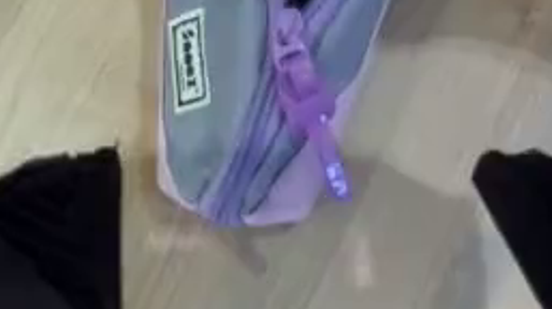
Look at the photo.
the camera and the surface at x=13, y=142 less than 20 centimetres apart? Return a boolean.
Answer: false
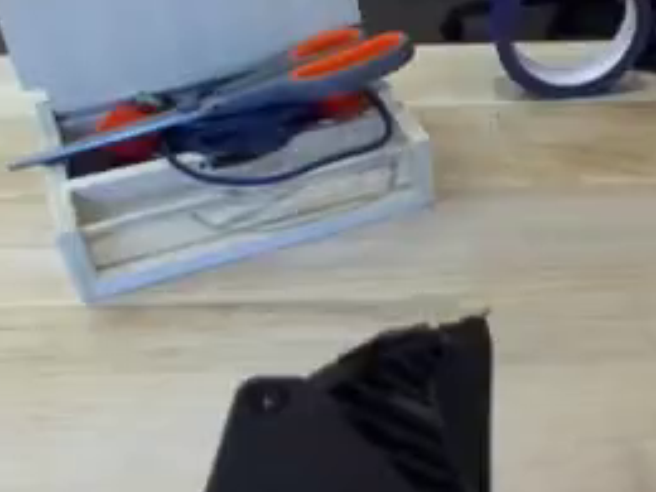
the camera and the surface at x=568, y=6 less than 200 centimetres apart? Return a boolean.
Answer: false
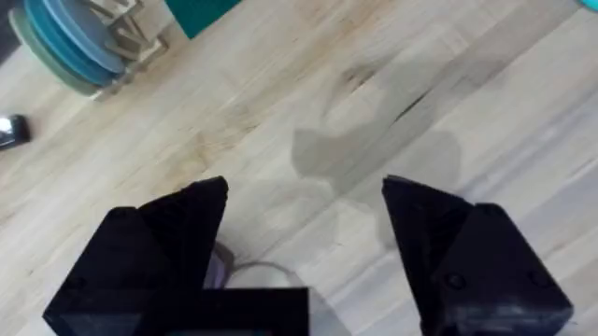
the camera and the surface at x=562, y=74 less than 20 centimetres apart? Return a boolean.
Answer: false
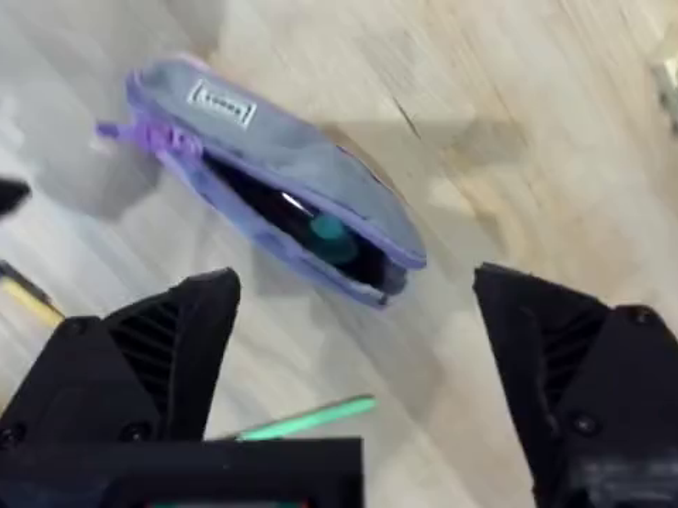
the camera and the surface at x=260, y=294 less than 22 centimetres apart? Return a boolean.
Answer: false
